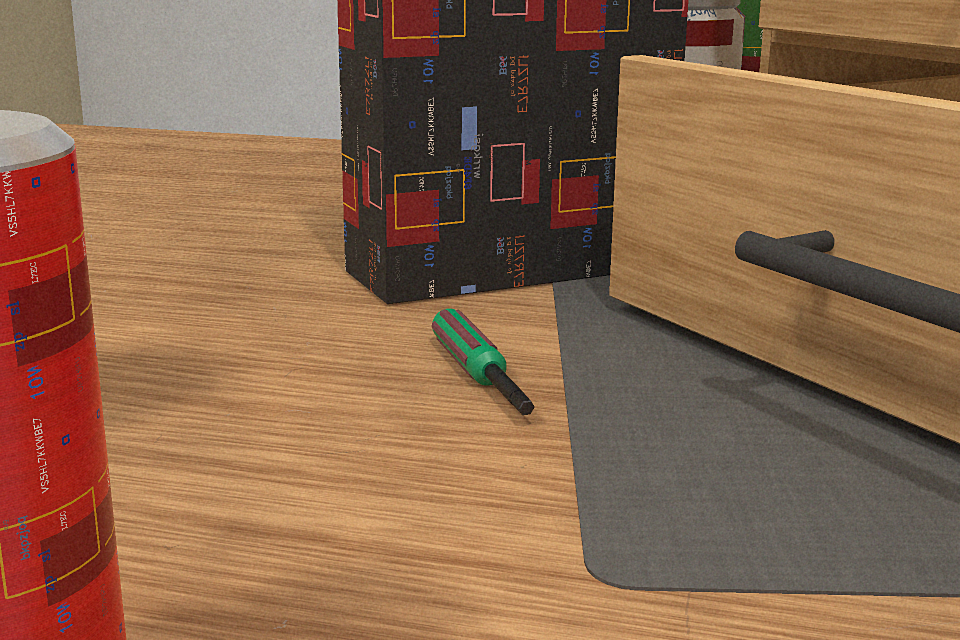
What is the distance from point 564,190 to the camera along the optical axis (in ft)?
1.87

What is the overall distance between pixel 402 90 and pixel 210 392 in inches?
6.46

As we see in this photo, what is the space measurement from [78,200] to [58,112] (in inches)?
159.36

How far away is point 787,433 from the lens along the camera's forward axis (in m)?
0.41

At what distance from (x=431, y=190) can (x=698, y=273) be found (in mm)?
132

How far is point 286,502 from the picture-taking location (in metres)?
0.36

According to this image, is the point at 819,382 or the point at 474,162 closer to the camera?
the point at 819,382

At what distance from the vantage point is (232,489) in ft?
1.21

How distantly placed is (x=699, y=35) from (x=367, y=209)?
214 mm

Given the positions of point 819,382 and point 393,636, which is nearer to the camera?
point 393,636

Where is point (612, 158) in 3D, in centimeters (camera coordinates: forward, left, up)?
(57.6, -6.6, 8.0)

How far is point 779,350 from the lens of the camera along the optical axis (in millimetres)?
452

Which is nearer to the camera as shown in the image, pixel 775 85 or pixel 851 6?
pixel 775 85

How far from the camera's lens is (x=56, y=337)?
0.22 m

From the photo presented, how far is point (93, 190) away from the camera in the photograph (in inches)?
30.66

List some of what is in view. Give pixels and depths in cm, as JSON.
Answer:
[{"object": "screwdriver", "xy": [477, 356], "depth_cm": 44.9}]

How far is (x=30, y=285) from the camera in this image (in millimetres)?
212

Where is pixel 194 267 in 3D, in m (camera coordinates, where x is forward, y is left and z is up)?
(0.607, 0.149, 0.027)
